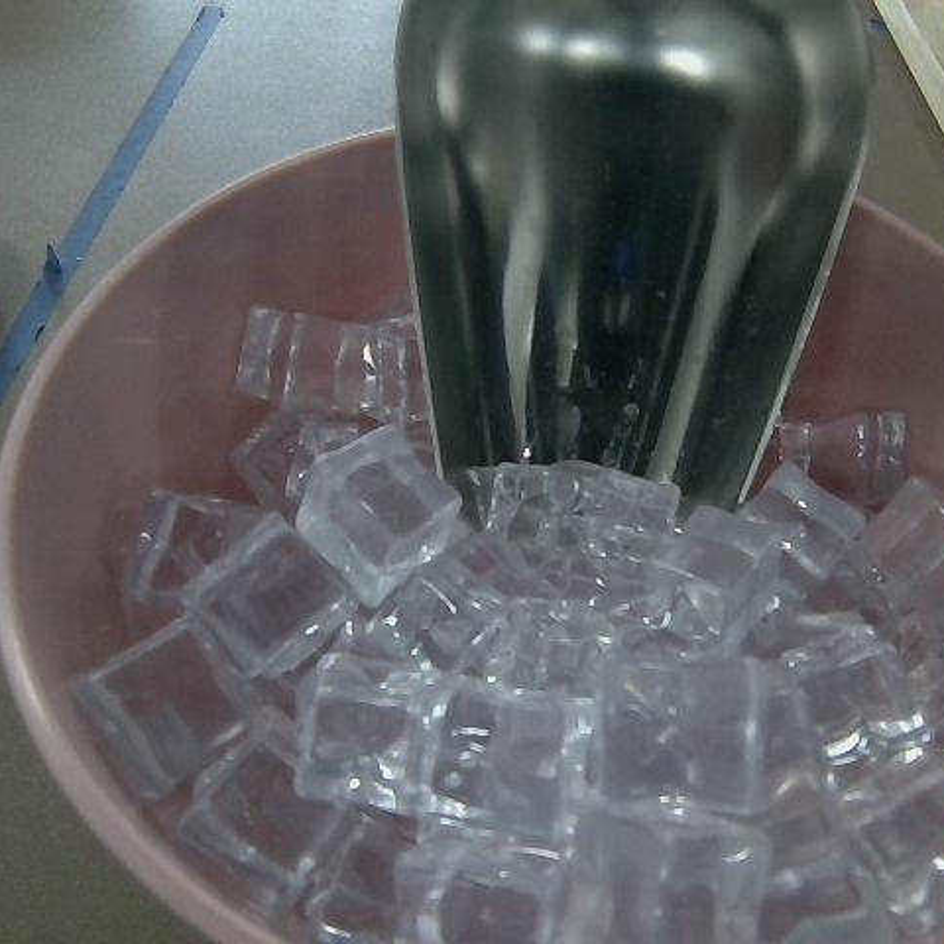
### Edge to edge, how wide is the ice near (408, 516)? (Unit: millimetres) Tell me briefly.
A grasp on the ice near (408, 516) requires a jaw opening of about 25 mm.

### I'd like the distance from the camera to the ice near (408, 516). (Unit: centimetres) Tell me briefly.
The ice near (408, 516) lies at roughly 17.4 cm from the camera.

